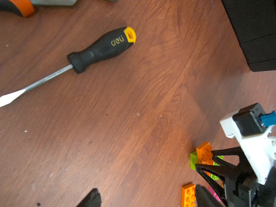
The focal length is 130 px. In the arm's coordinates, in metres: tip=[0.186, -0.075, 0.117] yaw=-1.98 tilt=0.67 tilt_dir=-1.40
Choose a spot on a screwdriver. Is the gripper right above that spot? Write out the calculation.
Screwdriver: at (102, 49)
Spot straight below the gripper: (105, 143)
Error right in the image ≈ -0.005 m
Error up in the image ≈ 0.114 m
Image right, in the arm's axes = (cos(yaw), sin(yaw)) = (cos(-1.98), sin(-1.98)) = (-0.398, -0.917)
Image up, in the arm's axes = (-sin(yaw), cos(yaw)) = (0.917, -0.398)
Move = error right · image right + error up · image up = -0.005 · (-0.398, -0.917) + 0.114 · (0.917, -0.398) = (0.107, -0.041) m
Goal = tip + move = (0.186, -0.075) + (0.107, -0.041) = (0.293, -0.116) m
Length of the move = √(0.107² + (-0.041)²) = 0.115 m
Lined up (within 0.02 m)? 0.115 ≥ 0.02, so no
